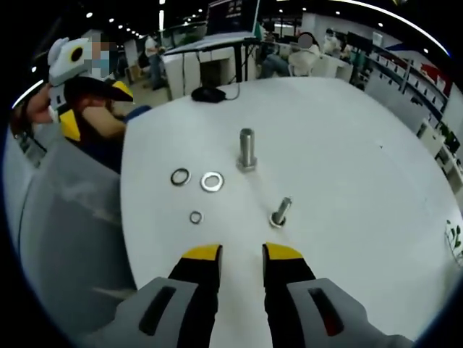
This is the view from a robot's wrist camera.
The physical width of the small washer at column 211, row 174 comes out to 35 millimetres.
